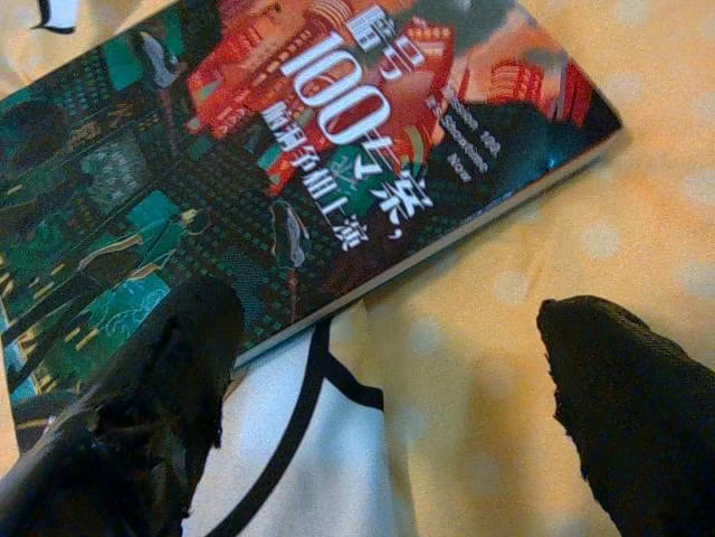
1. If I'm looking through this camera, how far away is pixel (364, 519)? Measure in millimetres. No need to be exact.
118
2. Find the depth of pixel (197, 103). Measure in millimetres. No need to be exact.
157
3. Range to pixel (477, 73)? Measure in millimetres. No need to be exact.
137
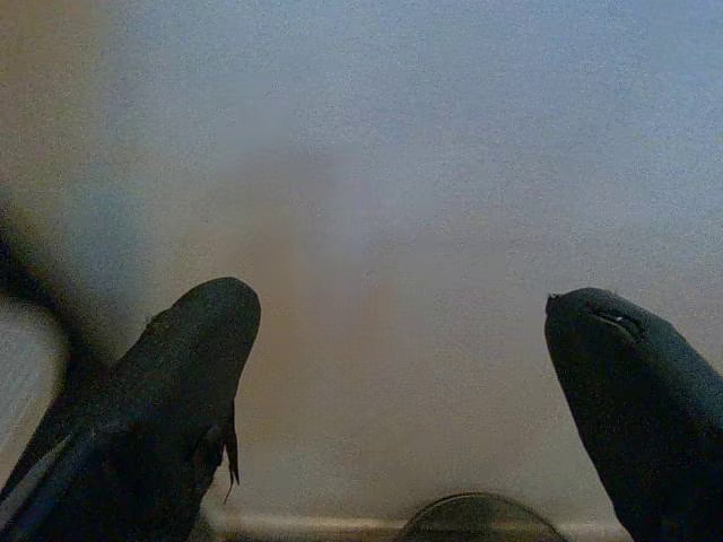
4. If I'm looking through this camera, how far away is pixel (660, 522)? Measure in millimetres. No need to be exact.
68
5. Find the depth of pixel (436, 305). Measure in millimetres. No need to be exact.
329
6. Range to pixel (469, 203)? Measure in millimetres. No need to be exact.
266
